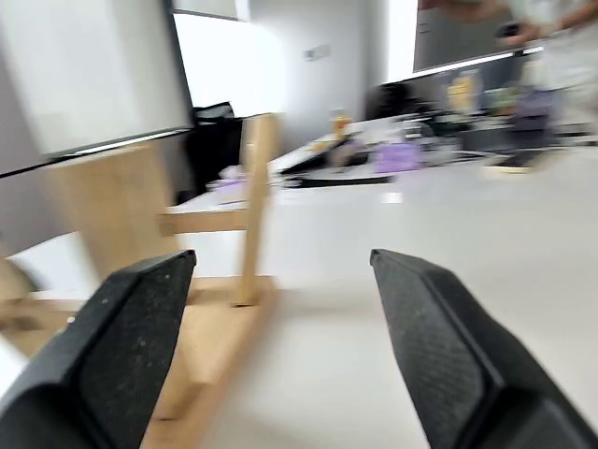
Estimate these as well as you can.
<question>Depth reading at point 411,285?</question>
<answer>7.2 cm</answer>
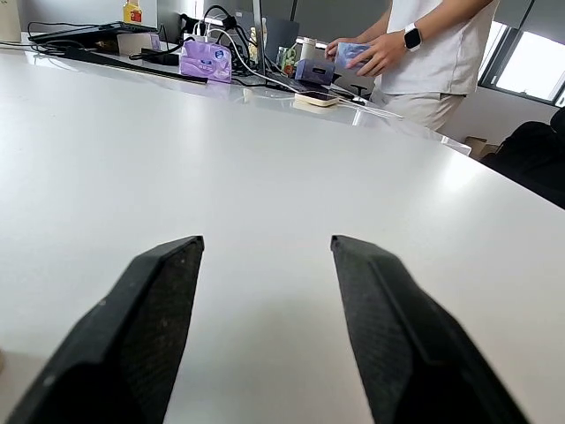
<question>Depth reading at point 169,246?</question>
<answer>8.7 cm</answer>
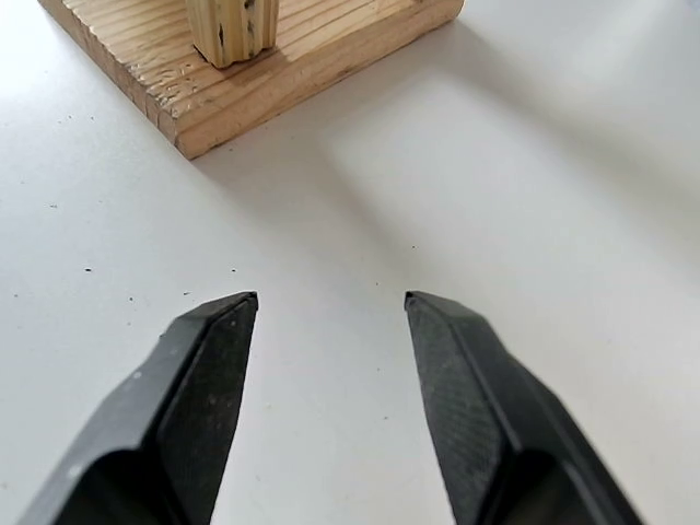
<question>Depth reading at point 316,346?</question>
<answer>13.8 cm</answer>
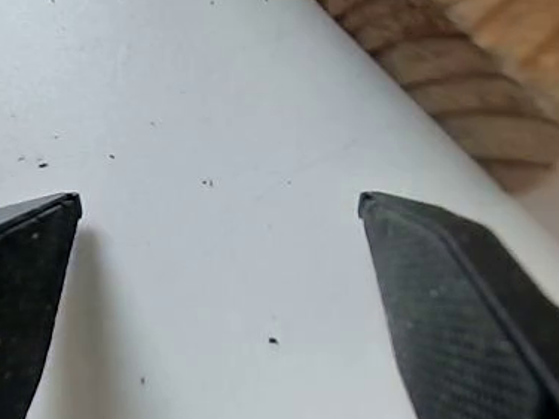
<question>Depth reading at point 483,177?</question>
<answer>12.2 cm</answer>
